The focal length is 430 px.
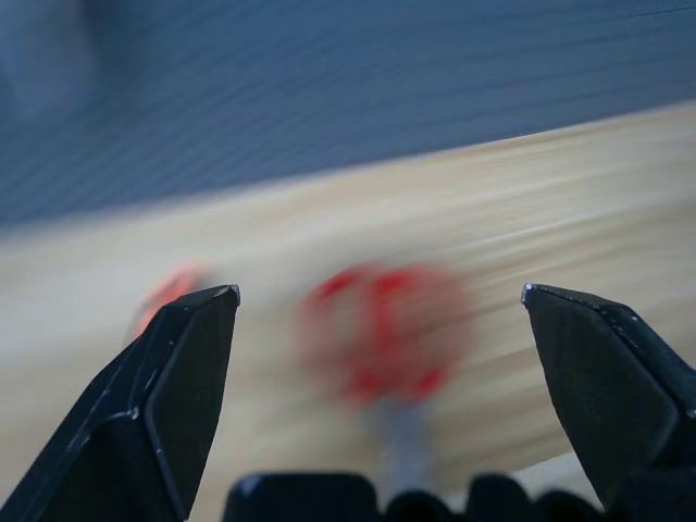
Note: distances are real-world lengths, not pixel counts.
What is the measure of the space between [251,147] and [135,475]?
31.2 centimetres

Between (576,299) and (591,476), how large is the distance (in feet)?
0.11

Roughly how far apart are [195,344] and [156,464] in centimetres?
2.1

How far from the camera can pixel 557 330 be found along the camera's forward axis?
9.2 centimetres

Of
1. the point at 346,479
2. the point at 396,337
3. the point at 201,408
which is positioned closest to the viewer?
the point at 346,479

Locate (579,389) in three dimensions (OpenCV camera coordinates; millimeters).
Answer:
(45, 25, 83)

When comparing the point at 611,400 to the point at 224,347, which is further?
the point at 224,347

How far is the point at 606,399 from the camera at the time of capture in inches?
2.92

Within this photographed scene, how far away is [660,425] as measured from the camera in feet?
0.20

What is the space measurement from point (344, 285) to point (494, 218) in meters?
0.13

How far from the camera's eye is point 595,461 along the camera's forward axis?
0.252 ft

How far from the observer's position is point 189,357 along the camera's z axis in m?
0.07

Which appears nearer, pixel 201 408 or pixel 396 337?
pixel 201 408

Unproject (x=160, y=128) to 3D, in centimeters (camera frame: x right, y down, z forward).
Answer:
(-13.5, -9.7, 30.7)

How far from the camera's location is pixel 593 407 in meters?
0.08

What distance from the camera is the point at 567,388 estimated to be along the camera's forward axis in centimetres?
8.7

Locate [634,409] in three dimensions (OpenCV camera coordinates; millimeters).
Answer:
(46, 24, 68)

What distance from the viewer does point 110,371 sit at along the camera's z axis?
6.7cm

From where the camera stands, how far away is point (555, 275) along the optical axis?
0.933 ft

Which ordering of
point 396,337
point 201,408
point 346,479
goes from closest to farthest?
point 346,479
point 201,408
point 396,337

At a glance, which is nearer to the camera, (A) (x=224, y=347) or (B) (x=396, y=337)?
(A) (x=224, y=347)

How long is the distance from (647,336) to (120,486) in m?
0.09
